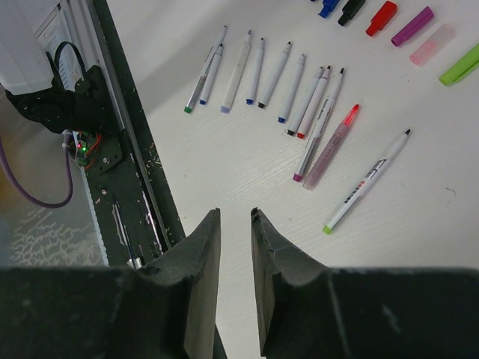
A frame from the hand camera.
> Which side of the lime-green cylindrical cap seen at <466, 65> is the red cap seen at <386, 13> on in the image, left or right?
left
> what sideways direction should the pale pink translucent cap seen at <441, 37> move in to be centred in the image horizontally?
left
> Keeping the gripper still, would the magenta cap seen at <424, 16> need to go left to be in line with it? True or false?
true
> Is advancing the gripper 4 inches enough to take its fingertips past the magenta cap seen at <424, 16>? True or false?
false
